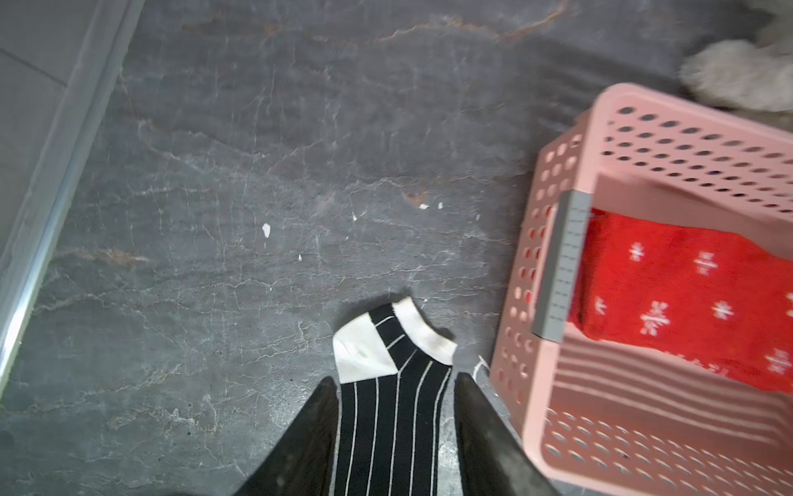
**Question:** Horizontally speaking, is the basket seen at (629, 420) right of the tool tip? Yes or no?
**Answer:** Yes.

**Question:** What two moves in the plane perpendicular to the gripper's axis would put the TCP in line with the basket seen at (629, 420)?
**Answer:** 0.195 m right / 0.144 m down.

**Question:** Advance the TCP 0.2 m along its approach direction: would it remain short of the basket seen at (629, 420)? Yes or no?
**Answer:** No.

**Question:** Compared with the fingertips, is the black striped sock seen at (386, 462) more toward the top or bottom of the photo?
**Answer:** Bottom.

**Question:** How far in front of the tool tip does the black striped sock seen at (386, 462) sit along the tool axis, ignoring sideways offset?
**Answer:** Approximately 0.057 m.

